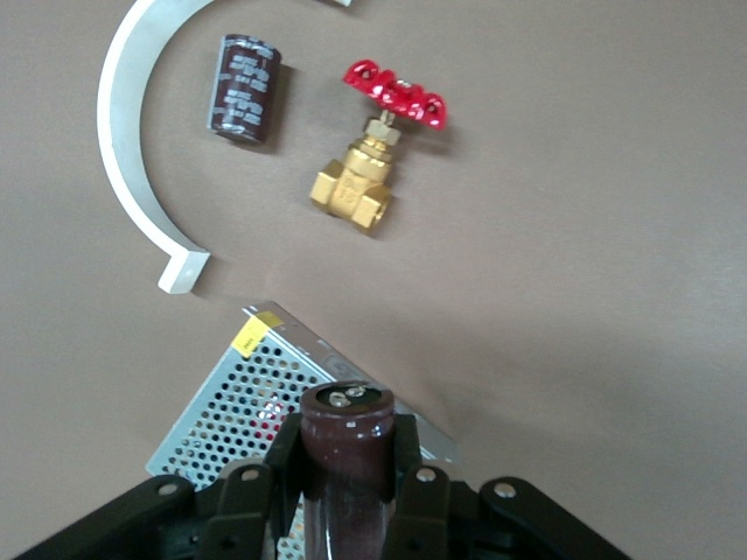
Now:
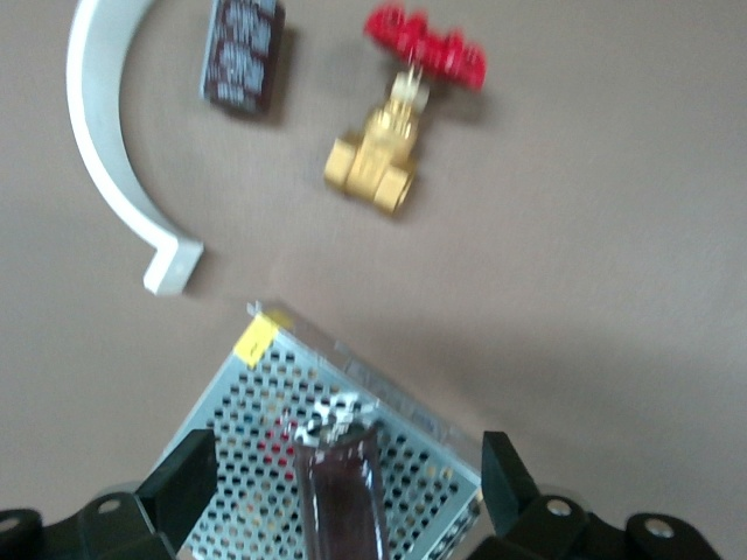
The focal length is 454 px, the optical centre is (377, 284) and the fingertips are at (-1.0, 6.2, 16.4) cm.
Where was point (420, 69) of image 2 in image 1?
[391, 112]
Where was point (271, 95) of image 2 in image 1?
[268, 125]
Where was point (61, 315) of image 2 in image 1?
[88, 308]
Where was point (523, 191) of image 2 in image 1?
[483, 213]
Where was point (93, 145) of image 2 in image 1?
[118, 165]
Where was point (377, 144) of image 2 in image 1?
[355, 172]
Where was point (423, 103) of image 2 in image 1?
[395, 138]
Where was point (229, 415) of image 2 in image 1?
[227, 397]
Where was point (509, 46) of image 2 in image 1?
[473, 89]
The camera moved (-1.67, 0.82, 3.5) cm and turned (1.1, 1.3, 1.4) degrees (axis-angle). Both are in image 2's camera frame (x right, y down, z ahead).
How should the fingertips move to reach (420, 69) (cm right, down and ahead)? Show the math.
Match in image 1: (391, 112)
Lens distortion: small
With the camera's turn undone = (391, 112) rotated by (-1.1, -1.3, -1.4) degrees = (377, 122)
Disparity in y = 122 - 69 = 53 px
Pixels from centre = 122 - 284 = -162 px
Depth = (focal length * move down - pixels from centre * move ahead) / disparity = (454 * 0.82 - (-162) * 3.5) / 53 = (372.28 - (-567)) / 53 = 939.28 / 53 = 17.7 cm
Right of the camera = (x - centre x) * depth / focal length = (420 - 377) * 17.7 / 454 = 1.7 cm
Down from the camera = (y - centre y) * depth / focal length = (69 - 284) * 17.7 / 454 = -8.4 cm
From the fingertips = (right, down, depth) - fingertips = (1.7, -8.4, 17.7) - (-1.0, 6.2, 16.4) = (2.7, -14.6, 1.3) cm
Between the fingers? no
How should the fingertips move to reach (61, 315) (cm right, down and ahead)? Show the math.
Match in image 1: (88, 308)
Lens distortion: small
With the camera's turn undone = (88, 308) rotated by (-1.1, -1.3, -1.4) degrees = (74, 324)
Disparity in x = 74 - 61 = 13 px
Pixels from centre = 74 - 377 = -303 px
Depth = (focal length * move right - pixels from centre * move ahead) / disparity = (454 * (-1.67) - (-303) * 3.5) / 13 = (-758.18 - (-1060.5)) / 13 = 302.32 / 13 = 23.3 cm
Right of the camera: about -16.4 cm
Down from the camera: about 1.6 cm
From the fingertips = (right, down, depth) - fingertips = (-16.4, 1.6, 23.3) - (-1.0, 6.2, 16.4) = (-15.4, -4.6, 6.9) cm
Between the fingers? no
